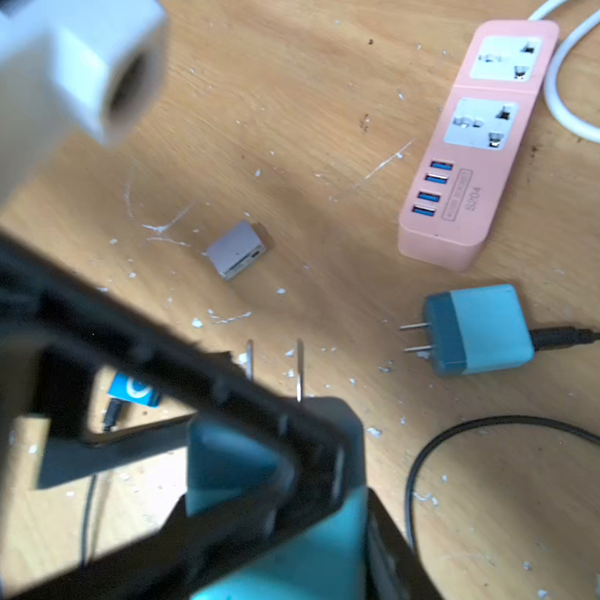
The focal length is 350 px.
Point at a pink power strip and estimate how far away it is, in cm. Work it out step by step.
Location: (449, 205)
Endpoints: (437, 123), (517, 152)
Apparent size = √((517 - 437)² + (152 - 123)²) = 85 px
True size ≈ 4.9 cm
Distance from the camera = focal length · true size / apparent size = 350 · 4.9 / 85 = 20.2 cm
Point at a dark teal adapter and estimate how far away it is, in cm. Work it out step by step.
Location: (473, 322)
Endpoints: (460, 290), (473, 373)
Apparent size = √((473 - 460)² + (373 - 290)²) = 84 px
True size ≈ 4.2 cm
Distance from the camera = focal length · true size / apparent size = 350 · 4.2 / 84 = 17.5 cm
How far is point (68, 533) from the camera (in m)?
0.253
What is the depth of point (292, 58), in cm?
33.4
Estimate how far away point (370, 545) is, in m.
0.070
